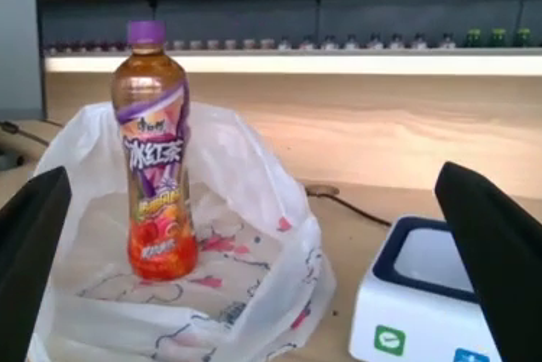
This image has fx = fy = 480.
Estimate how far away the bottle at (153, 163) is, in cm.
40.7
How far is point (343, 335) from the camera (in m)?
0.352
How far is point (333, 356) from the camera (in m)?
0.332
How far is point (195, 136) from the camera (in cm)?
48.9
